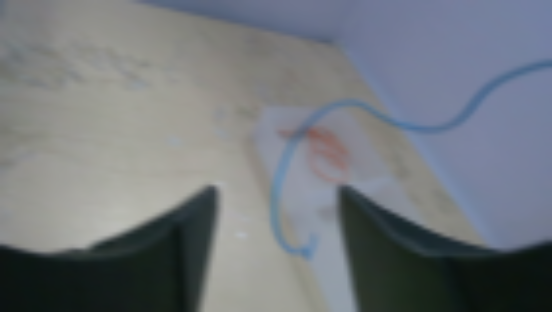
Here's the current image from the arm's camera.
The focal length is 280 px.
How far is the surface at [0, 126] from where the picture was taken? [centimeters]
28.9 cm.
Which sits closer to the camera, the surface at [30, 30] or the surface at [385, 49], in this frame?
The surface at [30, 30].
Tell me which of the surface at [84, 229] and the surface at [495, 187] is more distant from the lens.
The surface at [495, 187].
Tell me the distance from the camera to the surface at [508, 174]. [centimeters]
52.8 cm.
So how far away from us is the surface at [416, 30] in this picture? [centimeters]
66.3 cm.
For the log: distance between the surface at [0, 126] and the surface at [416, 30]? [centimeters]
76.7 cm.
